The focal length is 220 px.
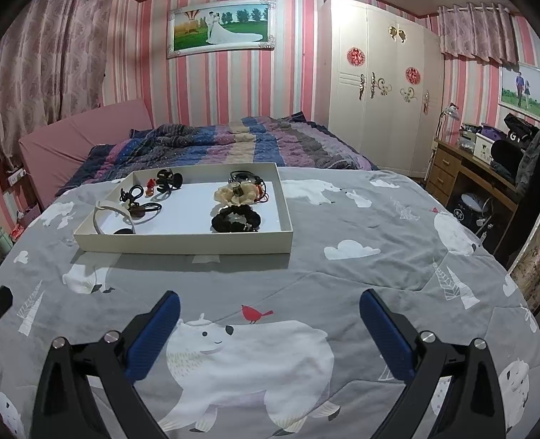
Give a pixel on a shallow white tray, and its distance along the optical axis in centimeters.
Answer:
(183, 239), 24.9 centimeters

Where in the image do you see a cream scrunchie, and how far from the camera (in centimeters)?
(238, 193), 36.7 centimeters

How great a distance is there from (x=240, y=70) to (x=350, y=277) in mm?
2820

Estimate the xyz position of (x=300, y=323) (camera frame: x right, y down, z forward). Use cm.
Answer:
(3.0, 9.9, 19.1)

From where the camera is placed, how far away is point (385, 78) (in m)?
1.801

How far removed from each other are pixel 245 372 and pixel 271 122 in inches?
96.40

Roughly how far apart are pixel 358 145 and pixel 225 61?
6.289 feet

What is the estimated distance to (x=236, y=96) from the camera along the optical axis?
2444 mm

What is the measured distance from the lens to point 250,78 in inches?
91.33

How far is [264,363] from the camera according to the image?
15.7 cm

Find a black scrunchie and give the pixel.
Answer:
(235,220)

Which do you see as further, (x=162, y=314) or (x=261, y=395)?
(x=261, y=395)

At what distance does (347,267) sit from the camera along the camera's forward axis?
0.834 feet

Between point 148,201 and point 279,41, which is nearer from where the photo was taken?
point 148,201

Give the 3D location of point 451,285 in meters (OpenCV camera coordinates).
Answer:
(0.252, 0.088, 0.215)

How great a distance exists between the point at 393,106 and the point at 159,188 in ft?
8.503

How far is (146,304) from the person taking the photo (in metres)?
0.197

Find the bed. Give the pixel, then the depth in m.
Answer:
(339,278), 0.240 m

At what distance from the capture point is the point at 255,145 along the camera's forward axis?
58.65 inches

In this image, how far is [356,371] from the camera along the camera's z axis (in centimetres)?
14.6

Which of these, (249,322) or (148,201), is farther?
(148,201)
